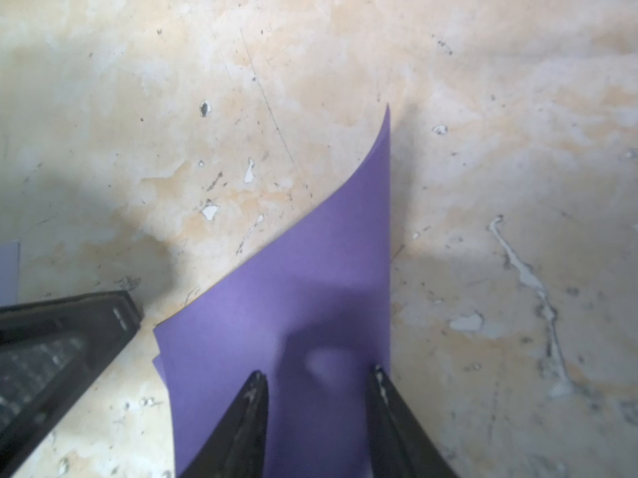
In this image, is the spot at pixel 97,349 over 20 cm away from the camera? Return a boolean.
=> False
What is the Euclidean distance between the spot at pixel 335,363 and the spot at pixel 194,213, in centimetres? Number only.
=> 8.5
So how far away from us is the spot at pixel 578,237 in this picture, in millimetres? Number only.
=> 92
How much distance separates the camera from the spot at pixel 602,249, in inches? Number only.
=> 3.5
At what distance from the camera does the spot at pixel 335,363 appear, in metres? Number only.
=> 0.100
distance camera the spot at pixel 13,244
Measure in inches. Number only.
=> 5.5
